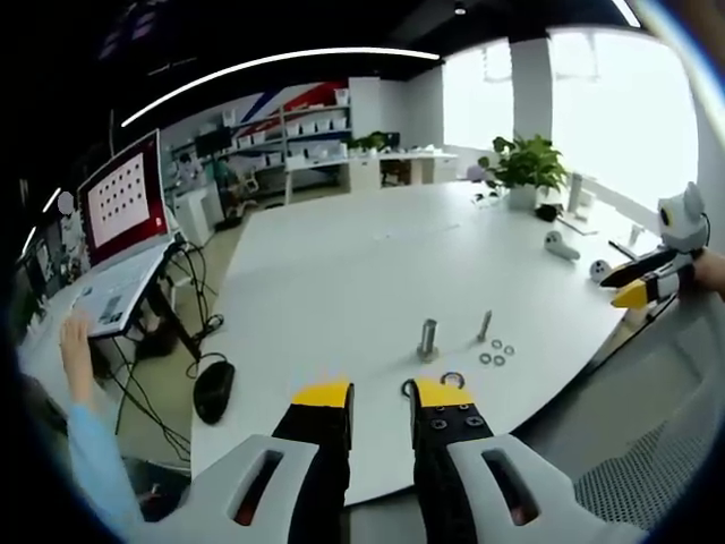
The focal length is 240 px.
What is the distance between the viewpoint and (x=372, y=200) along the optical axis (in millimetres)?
1060

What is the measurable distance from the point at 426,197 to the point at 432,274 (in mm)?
648

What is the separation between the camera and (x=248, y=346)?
1.209ft

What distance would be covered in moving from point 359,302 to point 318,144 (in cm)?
531.8

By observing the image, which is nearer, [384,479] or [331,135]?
[384,479]

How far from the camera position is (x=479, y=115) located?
9.350 feet

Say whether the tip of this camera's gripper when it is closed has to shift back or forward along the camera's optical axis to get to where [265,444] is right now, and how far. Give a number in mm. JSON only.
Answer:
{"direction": "back", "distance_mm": 70}

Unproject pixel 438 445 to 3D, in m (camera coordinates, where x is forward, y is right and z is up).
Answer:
(0.060, 0.019, -0.052)

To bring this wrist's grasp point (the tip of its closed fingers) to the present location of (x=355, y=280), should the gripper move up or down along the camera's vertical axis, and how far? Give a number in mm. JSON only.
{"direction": "up", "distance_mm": 43}

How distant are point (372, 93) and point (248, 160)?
321.5cm

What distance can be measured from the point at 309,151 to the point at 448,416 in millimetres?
5615

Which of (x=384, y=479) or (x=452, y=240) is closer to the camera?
(x=384, y=479)

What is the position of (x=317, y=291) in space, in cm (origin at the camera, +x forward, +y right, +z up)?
(49.5, -12.7, -3.1)

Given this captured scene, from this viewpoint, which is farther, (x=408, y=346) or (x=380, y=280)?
(x=380, y=280)

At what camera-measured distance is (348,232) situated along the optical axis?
74.2cm

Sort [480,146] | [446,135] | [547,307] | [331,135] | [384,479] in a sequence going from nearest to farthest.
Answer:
[384,479] → [547,307] → [480,146] → [446,135] → [331,135]

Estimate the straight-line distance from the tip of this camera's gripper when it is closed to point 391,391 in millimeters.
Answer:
203

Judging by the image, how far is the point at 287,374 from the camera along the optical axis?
1.061 feet

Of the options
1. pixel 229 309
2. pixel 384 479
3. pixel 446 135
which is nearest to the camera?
pixel 384 479

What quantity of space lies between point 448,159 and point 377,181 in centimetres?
111.4

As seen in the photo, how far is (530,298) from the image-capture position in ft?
1.412

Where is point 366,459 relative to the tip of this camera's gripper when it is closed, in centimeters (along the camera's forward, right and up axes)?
(9.4, -1.1, -15.9)

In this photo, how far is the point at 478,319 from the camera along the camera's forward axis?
40.0cm

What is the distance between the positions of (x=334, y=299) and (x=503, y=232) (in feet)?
1.919

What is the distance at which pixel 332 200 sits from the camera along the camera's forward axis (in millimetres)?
1108

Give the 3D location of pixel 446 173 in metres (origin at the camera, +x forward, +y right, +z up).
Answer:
(3.216, 1.013, 1.521)

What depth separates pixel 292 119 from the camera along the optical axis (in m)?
4.278
